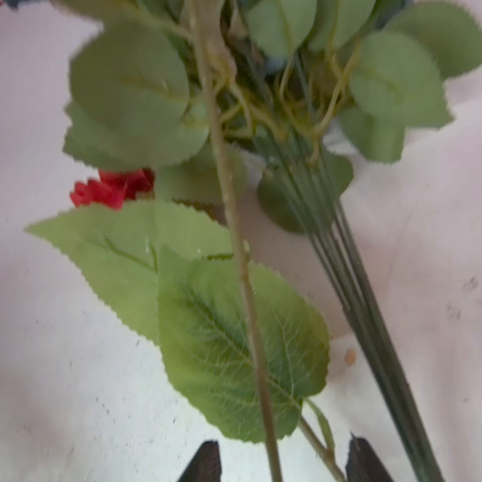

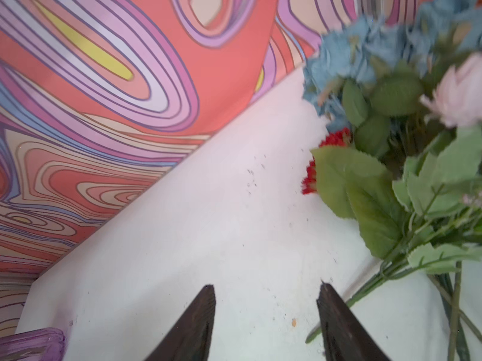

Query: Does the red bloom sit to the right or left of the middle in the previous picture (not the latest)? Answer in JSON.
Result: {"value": "left"}
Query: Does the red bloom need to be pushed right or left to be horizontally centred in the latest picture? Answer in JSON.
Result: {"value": "left"}
